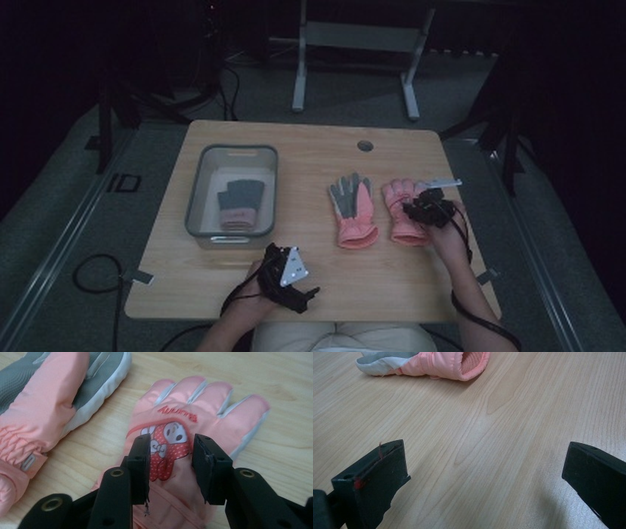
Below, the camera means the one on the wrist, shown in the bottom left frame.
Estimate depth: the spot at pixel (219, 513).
5.3 in
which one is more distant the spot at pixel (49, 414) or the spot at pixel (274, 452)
the spot at pixel (274, 452)
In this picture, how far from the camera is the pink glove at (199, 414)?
5.3 in
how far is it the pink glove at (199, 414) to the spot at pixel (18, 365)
7.1 in
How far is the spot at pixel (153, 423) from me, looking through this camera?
5.0 in
